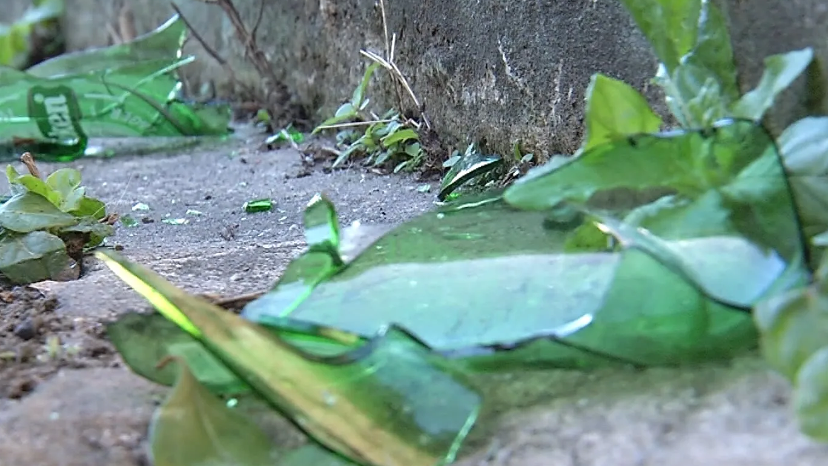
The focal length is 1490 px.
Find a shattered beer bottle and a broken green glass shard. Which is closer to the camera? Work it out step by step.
Shattered beer bottle: pixel (49, 100), depth ≈ 56.5 cm
Broken green glass shard: pixel (596, 289), depth ≈ 30.4 cm
Depths: 30.4 < 56.5
Answer: broken green glass shard
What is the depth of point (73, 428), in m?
0.294
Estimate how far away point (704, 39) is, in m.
0.321
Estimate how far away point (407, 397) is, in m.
0.289
